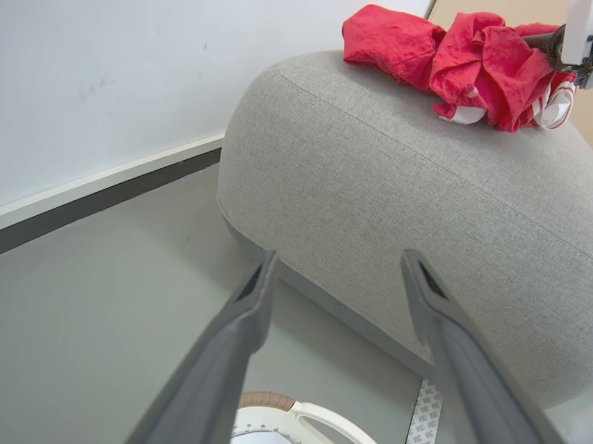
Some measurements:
<question>Less than 0.1 m from the camera: is that where the seat near (x=432, y=203) is? Return JSON.</question>
<answer>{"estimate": false}</answer>
<question>Depth to the clothing near (x=481, y=68), please. Give it in m. Return JSON.</question>
<answer>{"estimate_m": 0.286}</answer>
<question>What distance is pixel (x=569, y=313) from the camera at? Give it in m. Return JSON.</question>
<answer>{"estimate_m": 0.256}</answer>
